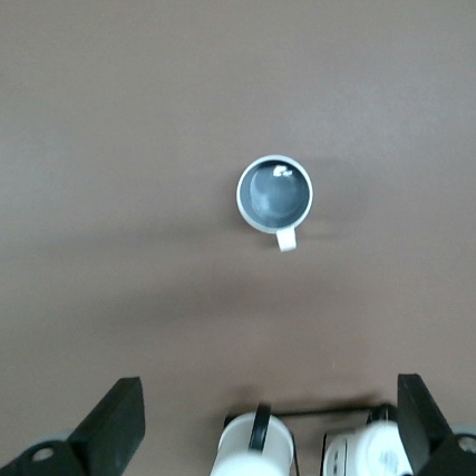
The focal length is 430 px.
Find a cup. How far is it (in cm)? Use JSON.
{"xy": [255, 452], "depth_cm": 46.9}
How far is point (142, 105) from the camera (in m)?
0.548
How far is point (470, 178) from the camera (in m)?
0.561
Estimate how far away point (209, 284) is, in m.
0.581
